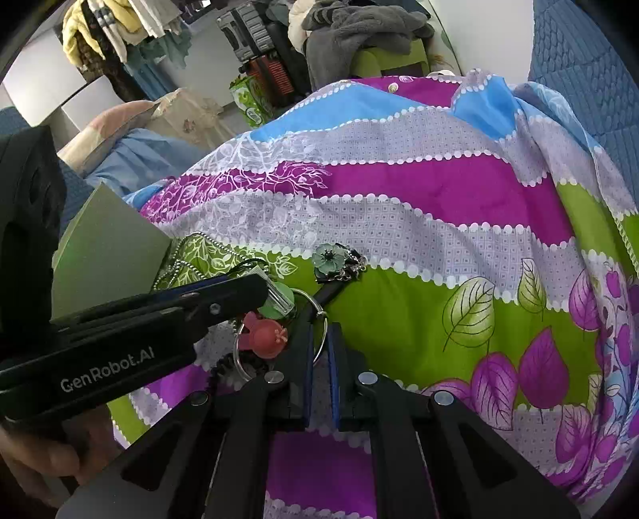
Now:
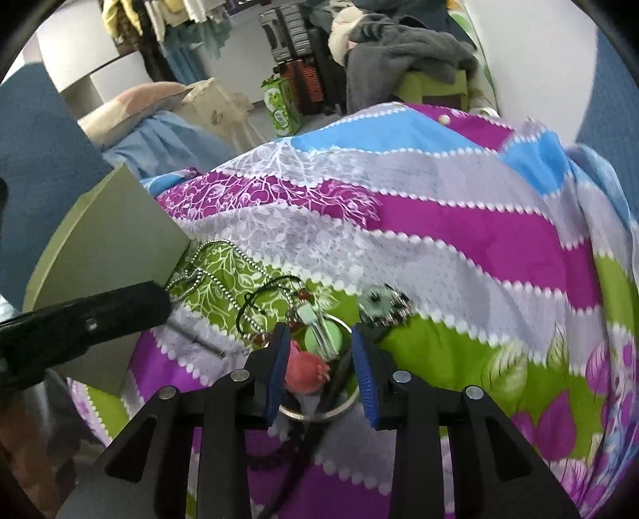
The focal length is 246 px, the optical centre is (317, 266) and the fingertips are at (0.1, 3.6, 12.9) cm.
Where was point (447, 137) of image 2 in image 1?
[394, 102]
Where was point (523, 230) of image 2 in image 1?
[474, 174]
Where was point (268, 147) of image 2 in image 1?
[230, 144]
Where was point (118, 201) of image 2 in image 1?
[102, 216]
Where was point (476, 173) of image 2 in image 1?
[421, 129]
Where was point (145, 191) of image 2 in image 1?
[128, 205]
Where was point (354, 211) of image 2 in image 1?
[302, 184]
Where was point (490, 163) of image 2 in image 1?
[434, 118]
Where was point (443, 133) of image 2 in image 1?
[390, 99]
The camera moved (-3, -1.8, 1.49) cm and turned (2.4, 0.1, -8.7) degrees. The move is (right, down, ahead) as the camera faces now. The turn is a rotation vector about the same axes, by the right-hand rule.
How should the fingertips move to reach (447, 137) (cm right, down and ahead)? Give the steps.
Same point in image 1: (394, 102)
Lens distortion: too large to triangulate
Depth by eye: about 19.4 cm
Right of the camera: about 12.9 cm
Down from the camera: about -12.8 cm
Offset = (right, down, depth) - fingertips = (12.9, -12.8, 19.4) - (0.1, 3.6, 12.9) = (12.8, -16.4, 6.5) cm
Between the fingers? no
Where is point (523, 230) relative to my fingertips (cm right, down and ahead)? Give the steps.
Same point in image 1: (474, 174)
Lens distortion: too large to triangulate
Depth by eye: about 13.9 cm
Right of the camera: about 15.9 cm
Down from the camera: about -2.7 cm
Offset = (right, down, depth) - fingertips = (15.9, -2.7, 13.9) - (0.1, 3.6, 12.9) = (15.8, -6.3, 1.0) cm
Between the fingers? no
